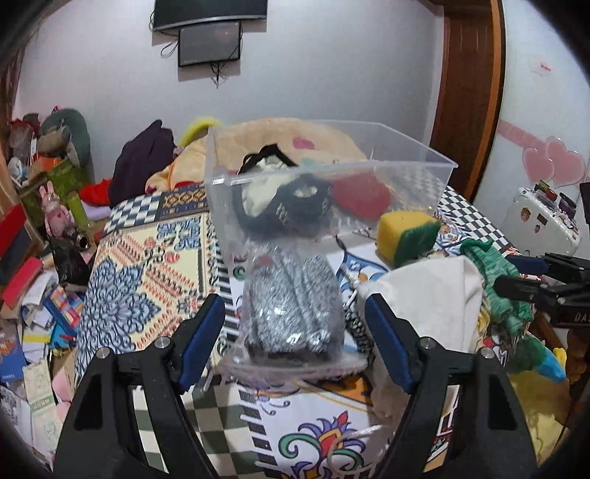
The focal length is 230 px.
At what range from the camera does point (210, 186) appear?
0.133 meters

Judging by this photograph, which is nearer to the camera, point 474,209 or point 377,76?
point 474,209

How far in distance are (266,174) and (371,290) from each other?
10.0 centimetres

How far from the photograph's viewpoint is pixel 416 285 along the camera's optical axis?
5.26 inches

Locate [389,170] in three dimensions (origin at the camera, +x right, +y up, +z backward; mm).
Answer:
(79, 57, -173)

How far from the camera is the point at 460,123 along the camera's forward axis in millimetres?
1513

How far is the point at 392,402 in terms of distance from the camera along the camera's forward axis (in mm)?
83

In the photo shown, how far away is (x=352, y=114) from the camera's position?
1634mm

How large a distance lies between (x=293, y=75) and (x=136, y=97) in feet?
3.600

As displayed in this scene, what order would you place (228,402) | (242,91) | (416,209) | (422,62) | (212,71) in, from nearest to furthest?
1. (228,402)
2. (416,209)
3. (212,71)
4. (242,91)
5. (422,62)

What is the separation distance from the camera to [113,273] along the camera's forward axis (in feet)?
0.540

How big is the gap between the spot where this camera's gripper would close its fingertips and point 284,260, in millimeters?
25

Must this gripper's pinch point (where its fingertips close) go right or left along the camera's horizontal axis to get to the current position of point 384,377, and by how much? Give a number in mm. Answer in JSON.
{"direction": "right", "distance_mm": 46}

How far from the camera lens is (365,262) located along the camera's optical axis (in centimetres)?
18.7

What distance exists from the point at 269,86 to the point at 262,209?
5.069 feet

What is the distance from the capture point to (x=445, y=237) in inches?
8.65

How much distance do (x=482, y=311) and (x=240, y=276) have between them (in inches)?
7.57

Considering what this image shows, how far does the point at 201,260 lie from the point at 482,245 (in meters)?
0.274

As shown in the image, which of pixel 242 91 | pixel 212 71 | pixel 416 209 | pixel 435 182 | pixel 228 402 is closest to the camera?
pixel 228 402

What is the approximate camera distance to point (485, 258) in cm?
15.5

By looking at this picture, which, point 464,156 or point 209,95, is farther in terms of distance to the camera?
point 464,156

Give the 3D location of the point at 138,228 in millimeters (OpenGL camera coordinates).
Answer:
(-180, 10, -215)

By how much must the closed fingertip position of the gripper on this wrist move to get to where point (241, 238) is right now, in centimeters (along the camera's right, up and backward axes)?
(-4.2, 3.4, -4.4)

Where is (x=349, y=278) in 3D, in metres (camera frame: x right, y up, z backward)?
(0.043, -0.032, -0.175)

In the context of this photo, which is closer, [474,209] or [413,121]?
[474,209]

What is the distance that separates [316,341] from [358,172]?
12.6cm

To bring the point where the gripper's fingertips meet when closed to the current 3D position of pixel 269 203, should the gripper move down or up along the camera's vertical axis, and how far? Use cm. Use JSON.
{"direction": "up", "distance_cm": 5.9}
